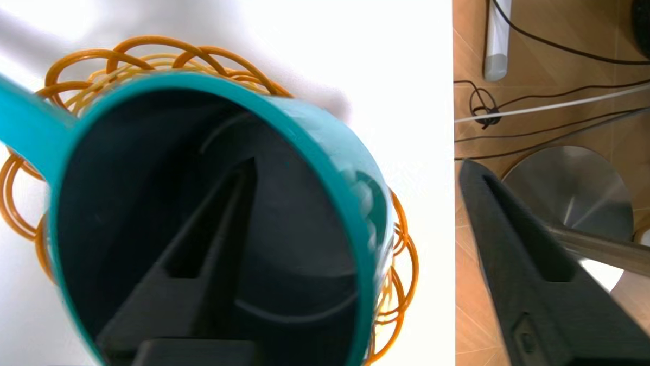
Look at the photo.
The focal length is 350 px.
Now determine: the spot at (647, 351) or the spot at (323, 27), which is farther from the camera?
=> the spot at (323, 27)
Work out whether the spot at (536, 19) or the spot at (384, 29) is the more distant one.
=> the spot at (536, 19)
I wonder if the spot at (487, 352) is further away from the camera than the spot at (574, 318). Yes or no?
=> yes
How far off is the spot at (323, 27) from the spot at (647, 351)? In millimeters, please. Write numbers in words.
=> one hundred eighty millimetres
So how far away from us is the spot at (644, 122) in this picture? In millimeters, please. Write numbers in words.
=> one thousand one hundred thirty-six millimetres
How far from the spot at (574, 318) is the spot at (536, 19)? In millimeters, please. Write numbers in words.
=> one thousand two hundred seven millimetres
